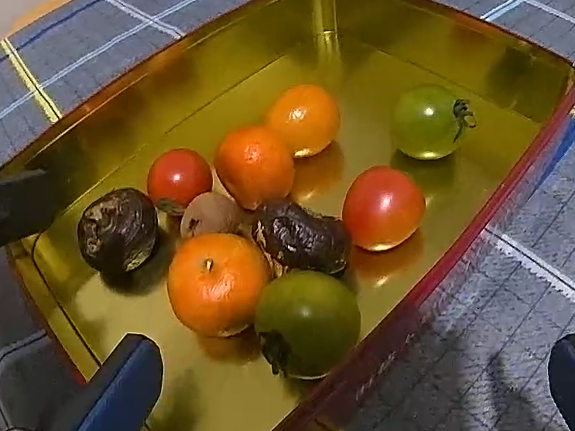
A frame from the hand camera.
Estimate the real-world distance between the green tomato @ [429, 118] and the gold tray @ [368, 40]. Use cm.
10.4 centimeters
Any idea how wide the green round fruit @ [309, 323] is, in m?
0.035 meters
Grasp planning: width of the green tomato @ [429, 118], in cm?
3.5 centimeters
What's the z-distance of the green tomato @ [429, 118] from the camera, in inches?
8.4 inches
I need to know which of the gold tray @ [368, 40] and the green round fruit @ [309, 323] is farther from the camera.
The gold tray
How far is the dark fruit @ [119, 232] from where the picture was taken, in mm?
184 millimeters
